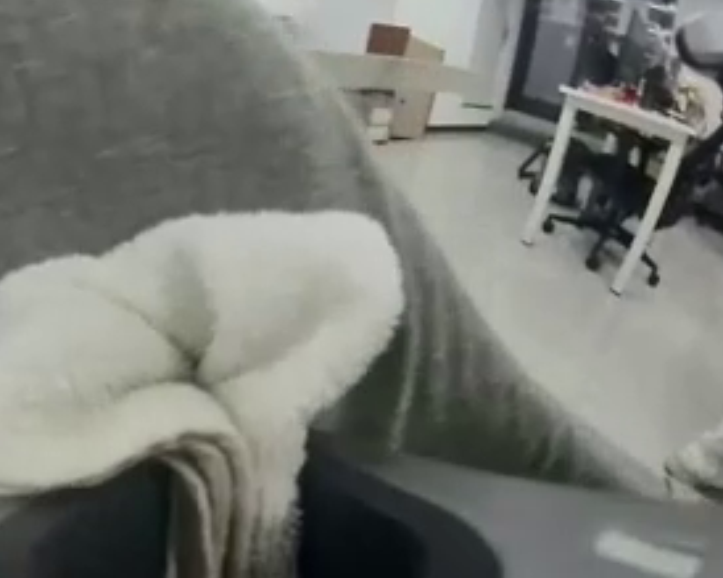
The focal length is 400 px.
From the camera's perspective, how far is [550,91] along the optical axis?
5.167 meters

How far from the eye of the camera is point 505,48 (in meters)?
4.909

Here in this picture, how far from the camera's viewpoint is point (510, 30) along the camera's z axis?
15.794ft

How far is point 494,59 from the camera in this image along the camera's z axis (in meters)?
4.838

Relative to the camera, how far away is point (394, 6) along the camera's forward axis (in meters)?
3.231

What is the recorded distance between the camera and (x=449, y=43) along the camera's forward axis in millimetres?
4004
